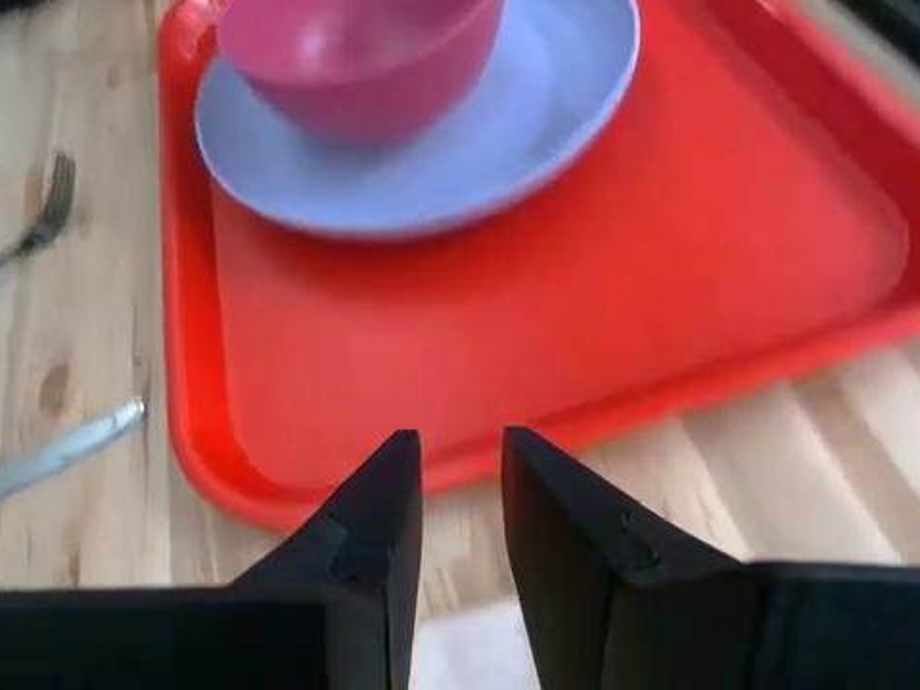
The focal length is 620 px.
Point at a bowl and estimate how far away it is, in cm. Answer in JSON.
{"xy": [321, 41], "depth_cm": 36.8}
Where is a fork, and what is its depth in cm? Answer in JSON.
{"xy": [48, 223], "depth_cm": 40.7}
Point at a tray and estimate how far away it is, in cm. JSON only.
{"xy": [759, 236], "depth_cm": 28.2}
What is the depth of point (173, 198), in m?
0.363
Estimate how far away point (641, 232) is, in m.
0.298
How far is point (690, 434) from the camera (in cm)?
24.7
